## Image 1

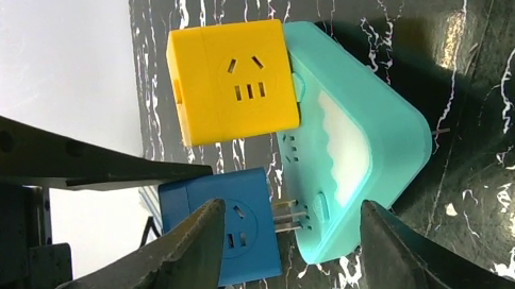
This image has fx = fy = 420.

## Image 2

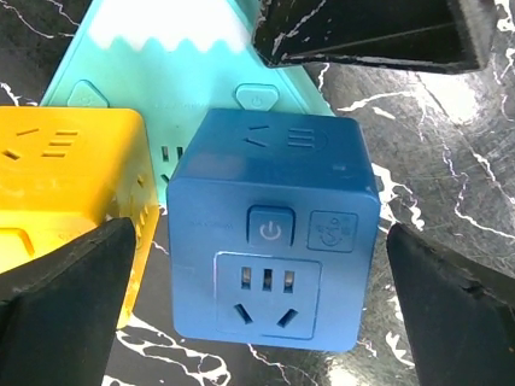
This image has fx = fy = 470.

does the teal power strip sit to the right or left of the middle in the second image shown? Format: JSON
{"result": "left"}
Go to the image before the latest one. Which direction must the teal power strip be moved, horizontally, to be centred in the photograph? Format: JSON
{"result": "left"}
